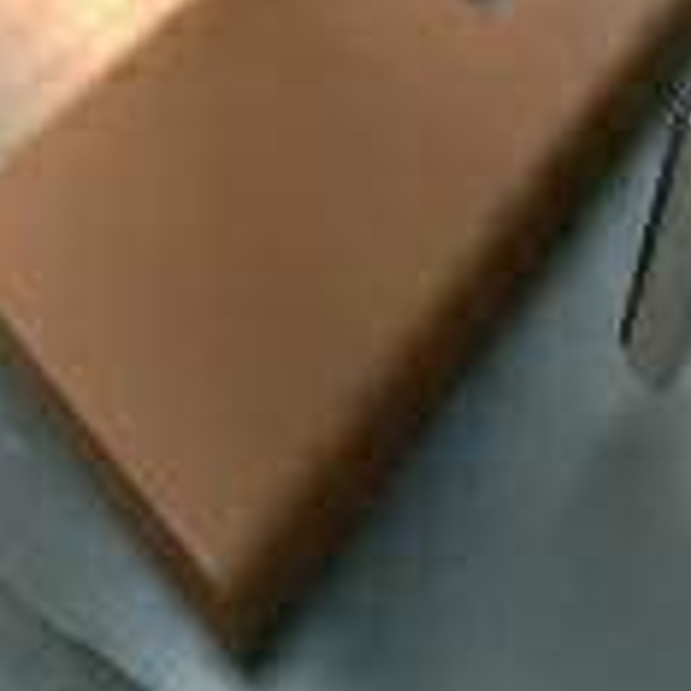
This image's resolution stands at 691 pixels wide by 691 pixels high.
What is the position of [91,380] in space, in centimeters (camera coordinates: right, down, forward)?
(-3.1, 0.3, 11.5)

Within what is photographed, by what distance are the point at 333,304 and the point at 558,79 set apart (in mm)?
44

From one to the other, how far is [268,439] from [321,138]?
40 millimetres

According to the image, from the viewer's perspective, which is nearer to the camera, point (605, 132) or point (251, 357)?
point (251, 357)

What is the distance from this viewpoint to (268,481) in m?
0.111

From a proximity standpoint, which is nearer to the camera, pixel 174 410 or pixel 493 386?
pixel 174 410

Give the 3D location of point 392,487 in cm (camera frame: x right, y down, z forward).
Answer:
(0.7, 1.5, 13.5)

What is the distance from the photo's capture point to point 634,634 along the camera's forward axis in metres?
0.127

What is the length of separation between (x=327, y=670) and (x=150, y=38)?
0.252 ft

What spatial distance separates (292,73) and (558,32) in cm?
4.1

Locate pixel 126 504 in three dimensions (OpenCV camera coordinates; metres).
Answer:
(-0.028, 0.016, 0.124)

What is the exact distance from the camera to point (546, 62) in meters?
0.136

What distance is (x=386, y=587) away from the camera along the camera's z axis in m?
0.130

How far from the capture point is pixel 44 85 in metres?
0.165

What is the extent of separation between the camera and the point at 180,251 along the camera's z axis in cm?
13.1

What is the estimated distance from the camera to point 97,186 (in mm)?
133

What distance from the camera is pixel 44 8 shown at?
172 millimetres

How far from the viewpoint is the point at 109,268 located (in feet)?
0.411

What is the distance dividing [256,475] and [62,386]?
25mm

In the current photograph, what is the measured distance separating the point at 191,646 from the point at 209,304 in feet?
0.114

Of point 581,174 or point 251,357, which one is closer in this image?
point 251,357
